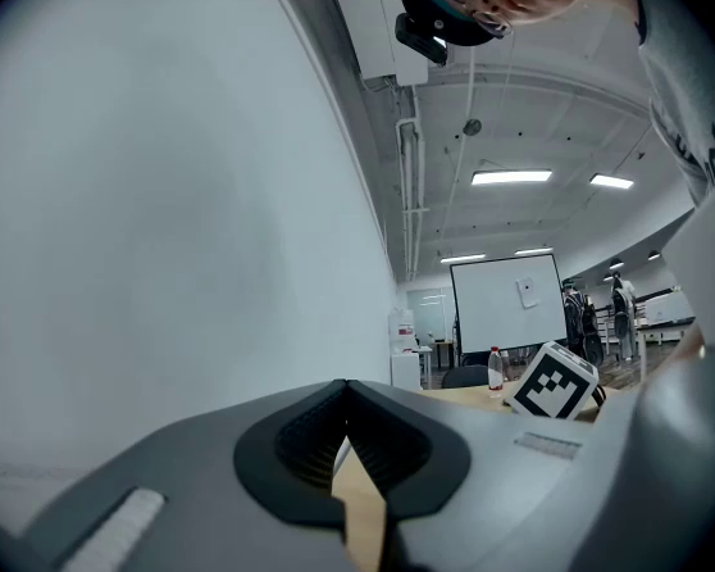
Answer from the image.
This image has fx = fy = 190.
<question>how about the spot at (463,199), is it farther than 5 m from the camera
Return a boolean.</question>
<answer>false</answer>
